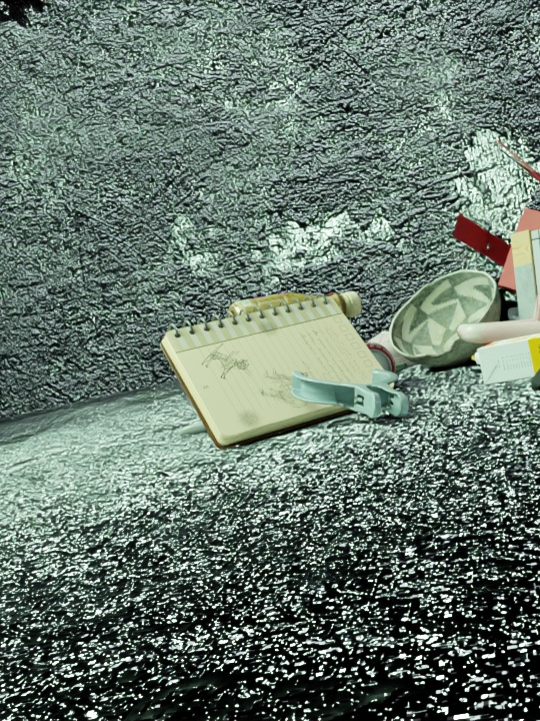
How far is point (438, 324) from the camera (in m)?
1.317
